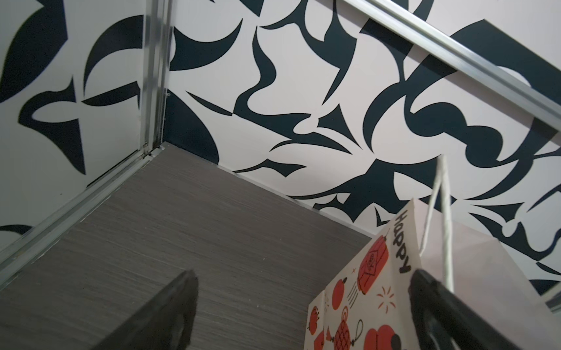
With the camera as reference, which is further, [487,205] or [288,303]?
[487,205]

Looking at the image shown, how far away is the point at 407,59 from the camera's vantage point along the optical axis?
1.186ft

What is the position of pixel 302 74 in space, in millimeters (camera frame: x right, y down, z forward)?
(44, -184, 412)

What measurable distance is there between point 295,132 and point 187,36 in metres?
0.269

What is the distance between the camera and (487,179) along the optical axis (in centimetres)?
46.0

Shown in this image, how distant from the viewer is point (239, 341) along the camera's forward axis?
0.323 metres

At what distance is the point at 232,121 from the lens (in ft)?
1.630

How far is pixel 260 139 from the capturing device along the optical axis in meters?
0.509

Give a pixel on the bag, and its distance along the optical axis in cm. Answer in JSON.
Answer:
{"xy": [363, 294], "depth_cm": 23.1}

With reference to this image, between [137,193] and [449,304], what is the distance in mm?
459

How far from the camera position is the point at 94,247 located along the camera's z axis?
33.9 centimetres

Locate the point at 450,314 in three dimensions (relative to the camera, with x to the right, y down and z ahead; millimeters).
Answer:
(52, 40, 66)

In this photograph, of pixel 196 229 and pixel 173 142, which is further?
pixel 173 142

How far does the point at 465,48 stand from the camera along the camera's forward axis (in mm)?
309

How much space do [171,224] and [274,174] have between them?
0.246 m

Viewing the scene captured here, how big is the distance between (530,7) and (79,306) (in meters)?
0.731

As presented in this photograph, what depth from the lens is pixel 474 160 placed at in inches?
17.39

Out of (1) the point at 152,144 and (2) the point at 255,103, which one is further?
(1) the point at 152,144
